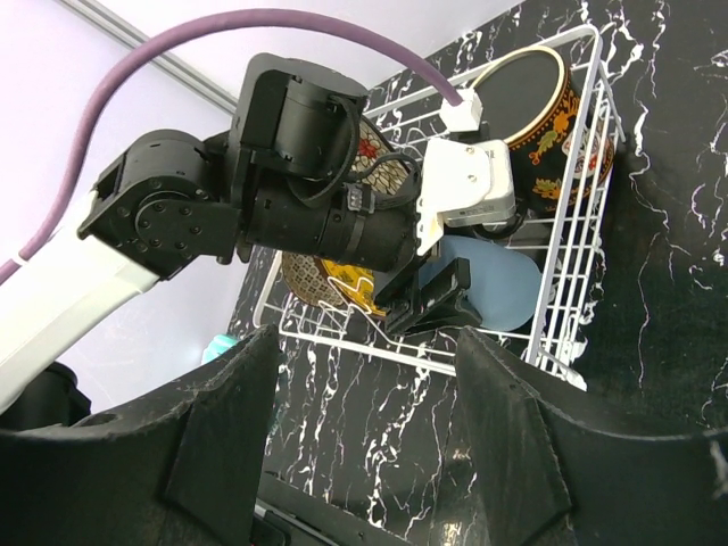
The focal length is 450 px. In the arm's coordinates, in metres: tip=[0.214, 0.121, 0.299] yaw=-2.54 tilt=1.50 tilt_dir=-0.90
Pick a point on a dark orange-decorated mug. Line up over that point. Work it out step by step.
Dark orange-decorated mug: pixel (527, 91)
Spot straight below the gripper: (655, 462)
Gap right in the picture: about 0.037 m, ignoring height (the point only appears left of the landing spot because of the viewpoint)
Gap up in the picture: about 0.262 m
Picture right, in the arm's axes = (cos(yaw), sin(yaw)) = (cos(-2.54), sin(-2.54)) = (-0.824, -0.566)
Picture up, in the arm's axes = (-sin(yaw), cos(yaw)) = (0.566, -0.824)
Move = gap right * picture right + gap up * picture up = 0.037 * (-0.824, -0.566) + 0.262 * (0.566, -0.824) = (0.118, -0.237) m
New position = tip + move = (0.214, 0.121) + (0.118, -0.237) = (0.332, -0.116) m
Distance to move = sqrt(0.118^2 + (-0.237)^2) = 0.265 m
Already lined up (within 0.02 m)? 0.265 >= 0.02, so no
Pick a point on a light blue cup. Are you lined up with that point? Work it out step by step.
Light blue cup: pixel (504, 275)
Spot straight below the gripper: (655, 462)
Gap right in the picture: about -0.039 m
Gap up in the picture: about 0.139 m
Picture right, in the arm's axes = (cos(yaw), sin(yaw)) = (cos(-2.54), sin(-2.54)) = (-0.824, -0.566)
Picture up, in the arm's axes = (-sin(yaw), cos(yaw)) = (0.566, -0.824)
Move = gap right * picture right + gap up * picture up = -0.039 * (-0.824, -0.566) + 0.139 * (0.566, -0.824) = (0.111, -0.092) m
New position = tip + move = (0.214, 0.121) + (0.111, -0.092) = (0.325, 0.029) m
Distance to move = sqrt(0.111^2 + (-0.092)^2) = 0.144 m
Lined up (within 0.02 m)? 0.144 >= 0.02, so no
